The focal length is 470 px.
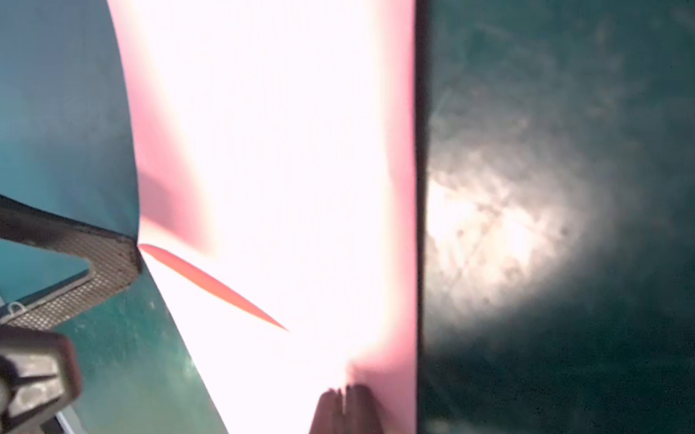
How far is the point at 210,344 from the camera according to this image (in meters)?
0.136

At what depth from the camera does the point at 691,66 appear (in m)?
0.048

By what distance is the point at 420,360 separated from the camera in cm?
8.6

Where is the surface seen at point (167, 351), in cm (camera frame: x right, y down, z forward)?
(-6.1, 4.1, 16.2)

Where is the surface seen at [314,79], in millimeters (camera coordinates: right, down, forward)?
(-6, -23, 78)

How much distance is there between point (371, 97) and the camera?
0.072m

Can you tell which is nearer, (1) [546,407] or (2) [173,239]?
(1) [546,407]

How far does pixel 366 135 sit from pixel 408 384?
4.3cm

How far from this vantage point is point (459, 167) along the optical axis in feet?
0.226

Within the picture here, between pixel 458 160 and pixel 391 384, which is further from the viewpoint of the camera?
pixel 391 384

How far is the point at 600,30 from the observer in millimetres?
52

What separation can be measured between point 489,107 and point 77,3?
0.131 meters

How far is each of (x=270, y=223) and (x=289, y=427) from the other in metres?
0.051

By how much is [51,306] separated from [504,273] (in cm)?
14.4

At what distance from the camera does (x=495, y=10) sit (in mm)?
58

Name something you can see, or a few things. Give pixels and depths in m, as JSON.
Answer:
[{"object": "paper", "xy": [262, 52], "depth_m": 0.083}]

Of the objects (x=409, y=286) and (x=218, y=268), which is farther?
(x=218, y=268)

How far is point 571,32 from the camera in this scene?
54mm
